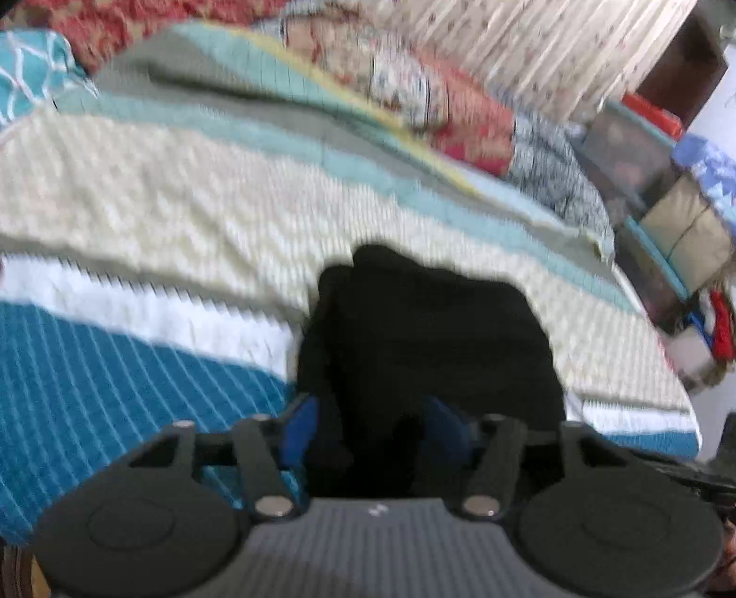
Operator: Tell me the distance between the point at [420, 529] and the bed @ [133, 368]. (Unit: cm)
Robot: 19.6
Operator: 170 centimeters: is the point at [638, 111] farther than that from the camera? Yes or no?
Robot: No
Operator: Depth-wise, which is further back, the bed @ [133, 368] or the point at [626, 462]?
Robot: bed @ [133, 368]
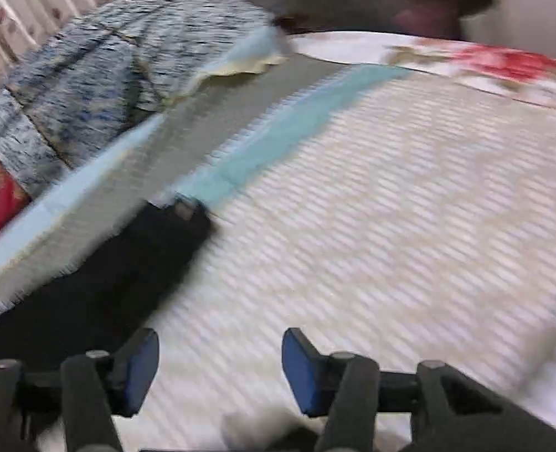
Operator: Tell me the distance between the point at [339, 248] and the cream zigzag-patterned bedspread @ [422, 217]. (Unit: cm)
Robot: 5.4
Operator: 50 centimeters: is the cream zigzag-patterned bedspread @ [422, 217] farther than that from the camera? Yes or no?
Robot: No
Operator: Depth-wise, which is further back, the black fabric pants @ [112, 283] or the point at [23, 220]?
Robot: point at [23, 220]
